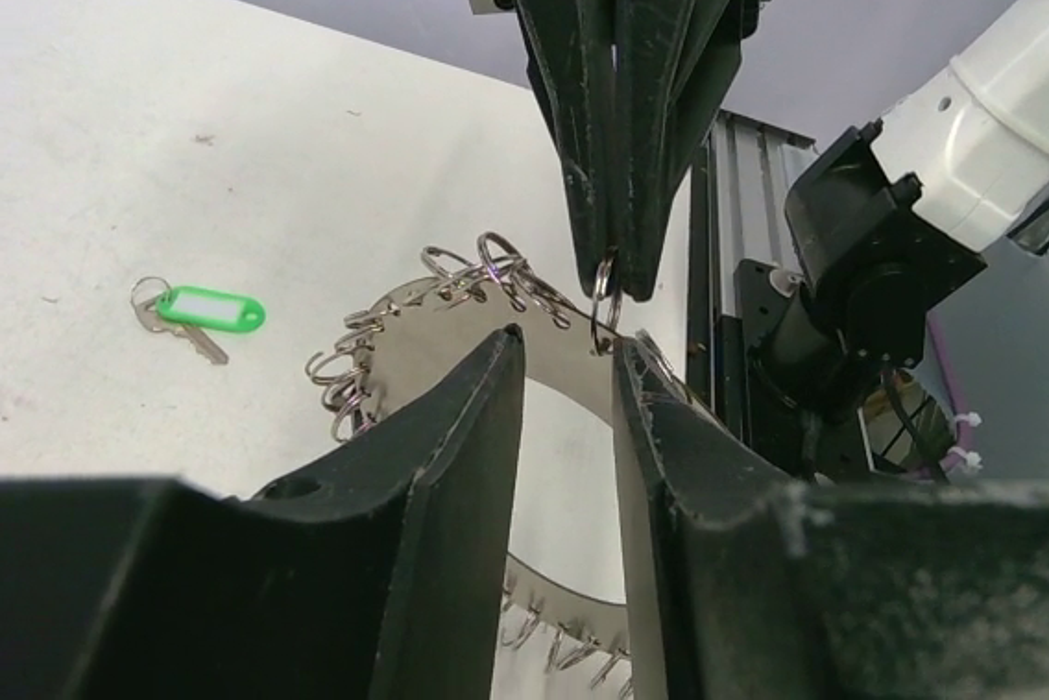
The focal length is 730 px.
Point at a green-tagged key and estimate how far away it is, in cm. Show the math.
Pixel: (204, 307)
Endpoints: (158, 300), (265, 317)
Size in pixels = √((265 − 158)² + (317 − 300)²) = 108 px
Real size ≈ 5.0 cm
Depth = focal length × real size / size in pixels = 730 × 5.0 / 108 = 33.8 cm
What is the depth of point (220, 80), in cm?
49.3
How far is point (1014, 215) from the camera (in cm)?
30.6
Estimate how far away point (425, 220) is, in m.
0.446
